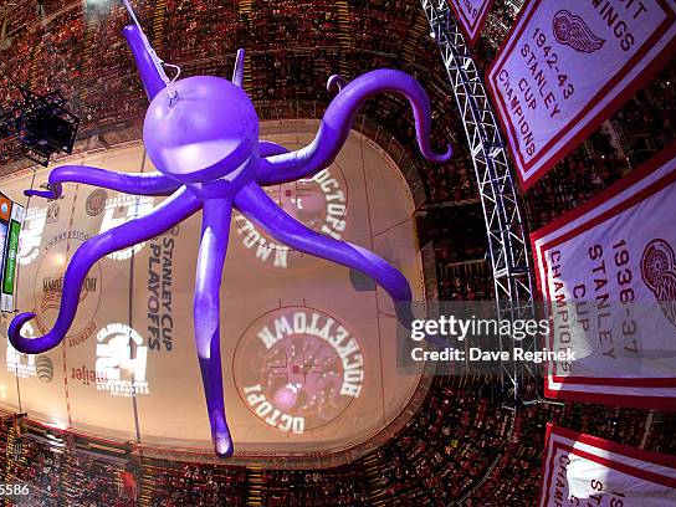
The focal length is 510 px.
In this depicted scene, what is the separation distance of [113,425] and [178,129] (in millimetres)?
4468

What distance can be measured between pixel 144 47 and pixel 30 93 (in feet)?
10.4

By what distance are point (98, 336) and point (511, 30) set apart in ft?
19.0

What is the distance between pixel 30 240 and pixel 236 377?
144 inches

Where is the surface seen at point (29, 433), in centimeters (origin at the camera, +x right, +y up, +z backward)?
(-449, -261, -738)

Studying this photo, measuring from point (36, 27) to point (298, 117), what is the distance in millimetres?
4756

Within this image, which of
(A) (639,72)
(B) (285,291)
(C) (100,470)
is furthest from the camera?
(C) (100,470)

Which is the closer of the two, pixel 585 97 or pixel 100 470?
pixel 585 97

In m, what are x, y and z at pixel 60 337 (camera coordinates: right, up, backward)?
(-2.71, -0.82, -4.96)

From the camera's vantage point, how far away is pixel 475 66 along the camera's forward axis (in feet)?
21.5

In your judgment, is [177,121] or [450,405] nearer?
[177,121]

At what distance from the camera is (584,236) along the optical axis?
4429 millimetres

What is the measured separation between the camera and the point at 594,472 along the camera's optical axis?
4.58 metres

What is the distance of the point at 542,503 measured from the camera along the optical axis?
207 inches

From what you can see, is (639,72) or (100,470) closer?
(639,72)

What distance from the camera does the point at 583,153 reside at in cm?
700

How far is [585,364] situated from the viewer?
4465 millimetres

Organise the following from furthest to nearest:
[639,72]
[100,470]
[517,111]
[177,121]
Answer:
[100,470] > [517,111] > [177,121] > [639,72]

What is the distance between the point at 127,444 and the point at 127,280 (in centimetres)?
223

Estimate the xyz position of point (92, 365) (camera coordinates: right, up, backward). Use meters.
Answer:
(-3.11, -1.43, -6.45)

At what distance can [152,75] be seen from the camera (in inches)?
199

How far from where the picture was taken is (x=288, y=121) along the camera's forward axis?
724cm

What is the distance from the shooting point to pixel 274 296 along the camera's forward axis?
6010 millimetres
